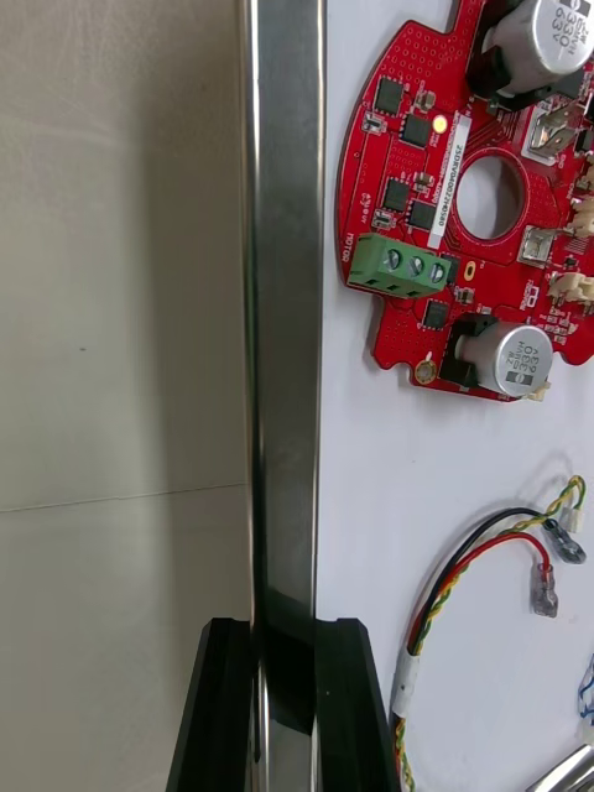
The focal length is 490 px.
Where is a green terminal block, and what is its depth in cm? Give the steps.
Pixel: (376, 262)
Endpoints: (354, 256), (446, 282)
Size in pixels = sqrt((446 - 354)^2 + (282 - 256)^2) = 96 px
Real size ≈ 2.7 cm
Distance = focal length * real size / size in pixels = 490 * 2.7 / 96 = 13.8 cm
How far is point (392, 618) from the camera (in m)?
0.193
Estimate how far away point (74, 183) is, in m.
0.114
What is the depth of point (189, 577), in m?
0.155
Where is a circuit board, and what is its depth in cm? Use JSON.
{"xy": [407, 146], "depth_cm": 13.8}
